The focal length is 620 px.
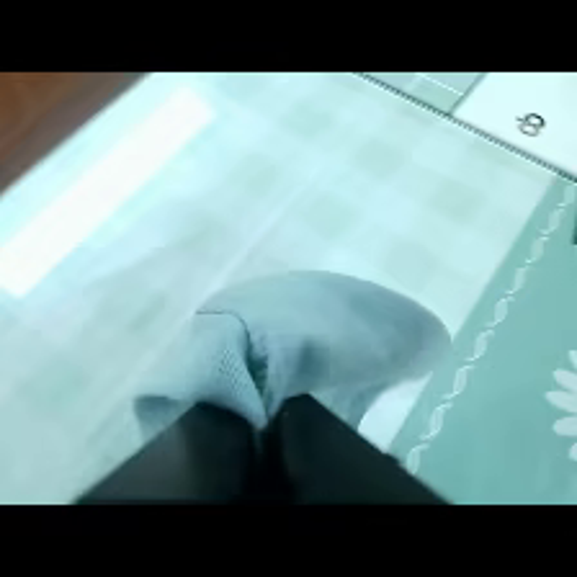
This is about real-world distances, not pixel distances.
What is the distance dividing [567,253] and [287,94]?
0.937ft

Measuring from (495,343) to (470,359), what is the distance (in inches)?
0.98

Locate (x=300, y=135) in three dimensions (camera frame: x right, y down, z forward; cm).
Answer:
(2.8, -14.7, 55.6)

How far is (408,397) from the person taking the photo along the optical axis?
42.9 centimetres

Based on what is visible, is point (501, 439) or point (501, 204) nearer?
point (501, 439)

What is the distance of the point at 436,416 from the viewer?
42.3 centimetres

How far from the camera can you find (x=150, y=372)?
0.433 meters

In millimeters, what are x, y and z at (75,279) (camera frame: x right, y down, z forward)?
(-146, -14, 469)

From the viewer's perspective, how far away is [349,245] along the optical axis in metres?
0.495

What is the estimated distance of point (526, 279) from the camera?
485 millimetres

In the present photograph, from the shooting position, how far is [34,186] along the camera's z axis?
1.679 feet

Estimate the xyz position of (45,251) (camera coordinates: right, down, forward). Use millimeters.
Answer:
(-174, -37, 481)

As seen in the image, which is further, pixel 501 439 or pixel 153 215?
pixel 153 215

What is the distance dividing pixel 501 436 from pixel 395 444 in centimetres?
7.3

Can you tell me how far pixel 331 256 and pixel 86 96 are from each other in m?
0.274

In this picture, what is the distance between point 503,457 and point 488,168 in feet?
0.850

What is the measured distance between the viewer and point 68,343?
440 mm

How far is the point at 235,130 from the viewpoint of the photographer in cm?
55.6

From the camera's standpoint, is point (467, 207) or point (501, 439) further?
point (467, 207)

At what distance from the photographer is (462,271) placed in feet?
1.595

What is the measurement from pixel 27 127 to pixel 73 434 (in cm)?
28.5
